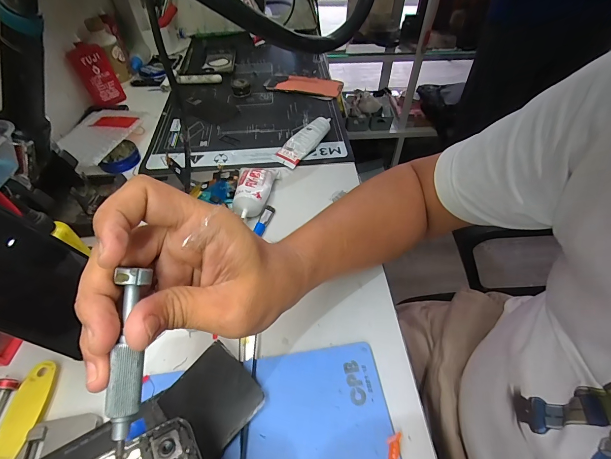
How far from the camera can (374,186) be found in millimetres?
348

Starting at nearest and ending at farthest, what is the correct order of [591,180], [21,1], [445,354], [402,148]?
[591,180]
[21,1]
[445,354]
[402,148]

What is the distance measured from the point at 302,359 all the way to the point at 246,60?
0.695 meters

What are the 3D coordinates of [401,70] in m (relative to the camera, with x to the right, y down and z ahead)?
(0.759, -1.259, 2.465)

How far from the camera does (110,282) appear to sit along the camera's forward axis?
159 millimetres

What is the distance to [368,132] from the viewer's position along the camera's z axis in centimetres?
138.4

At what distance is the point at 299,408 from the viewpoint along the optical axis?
270 mm

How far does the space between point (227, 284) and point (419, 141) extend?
4.816 ft

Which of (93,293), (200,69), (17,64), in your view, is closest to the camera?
(93,293)

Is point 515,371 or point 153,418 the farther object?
point 515,371

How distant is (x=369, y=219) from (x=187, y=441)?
0.235 meters

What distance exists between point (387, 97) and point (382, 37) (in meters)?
0.236

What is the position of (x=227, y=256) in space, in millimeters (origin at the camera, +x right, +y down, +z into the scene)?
(-45, 16, 180)

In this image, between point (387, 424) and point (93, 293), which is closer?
point (93, 293)

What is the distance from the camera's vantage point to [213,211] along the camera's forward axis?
17.8 cm

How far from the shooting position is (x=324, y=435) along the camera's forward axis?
257 mm

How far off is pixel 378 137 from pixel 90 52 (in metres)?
1.112

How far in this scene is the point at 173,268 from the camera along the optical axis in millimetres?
189

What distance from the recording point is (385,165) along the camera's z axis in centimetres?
160.5

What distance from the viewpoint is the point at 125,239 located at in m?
0.150

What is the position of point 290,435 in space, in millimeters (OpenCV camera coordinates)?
(-12, 169, 256)

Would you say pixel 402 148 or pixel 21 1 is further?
pixel 402 148

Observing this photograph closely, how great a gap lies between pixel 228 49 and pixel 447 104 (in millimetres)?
1041
